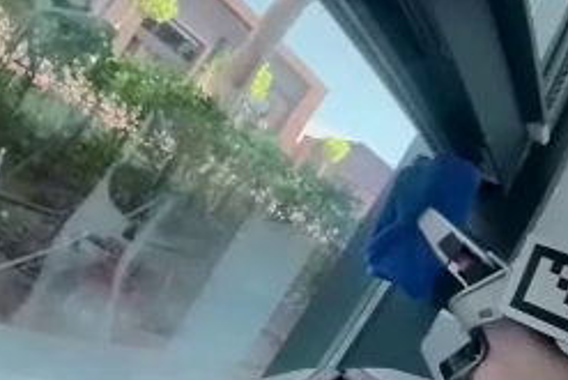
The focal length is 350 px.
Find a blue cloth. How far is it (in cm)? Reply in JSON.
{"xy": [444, 185], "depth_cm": 34.3}
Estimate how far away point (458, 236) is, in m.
0.301
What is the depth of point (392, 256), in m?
0.347
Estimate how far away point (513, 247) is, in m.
0.406
